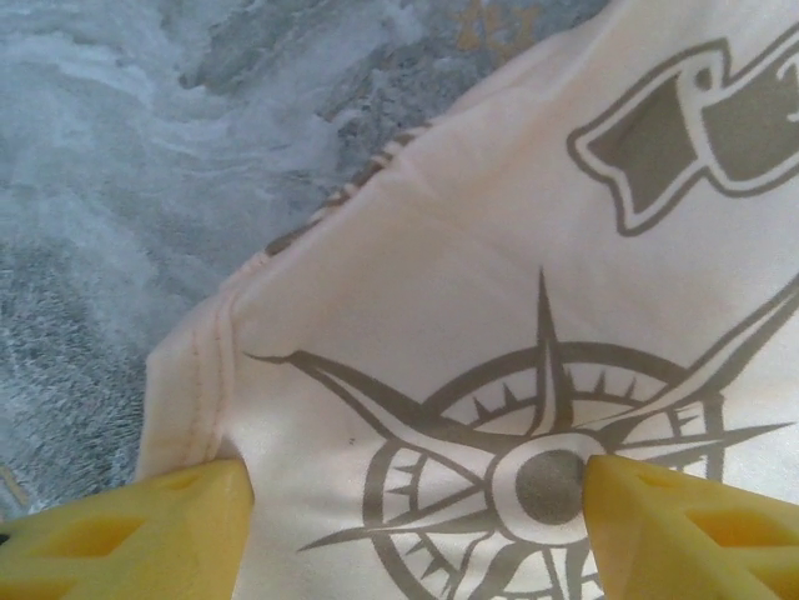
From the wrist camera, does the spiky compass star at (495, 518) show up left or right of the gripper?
right

